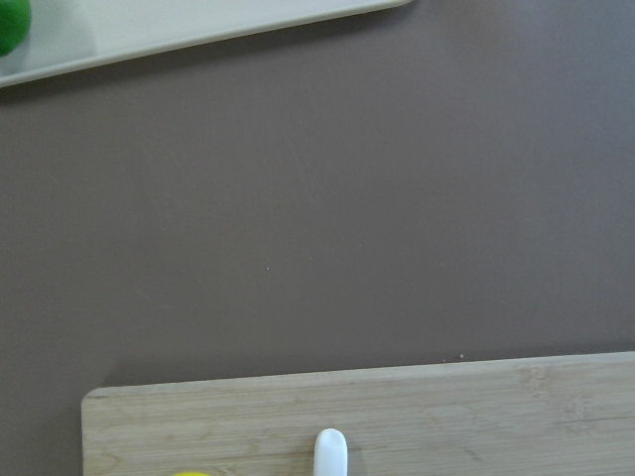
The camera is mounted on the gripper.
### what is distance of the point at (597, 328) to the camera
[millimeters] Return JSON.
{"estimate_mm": 281}

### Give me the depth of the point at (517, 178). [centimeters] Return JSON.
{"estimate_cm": 28.4}

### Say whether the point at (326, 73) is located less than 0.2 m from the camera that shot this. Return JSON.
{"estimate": false}

